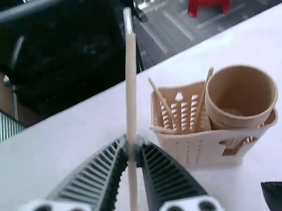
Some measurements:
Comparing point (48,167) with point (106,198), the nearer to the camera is point (106,198).
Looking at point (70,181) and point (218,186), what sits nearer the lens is point (70,181).
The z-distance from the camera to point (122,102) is 0.445 m.
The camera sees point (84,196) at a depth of 0.087 m.
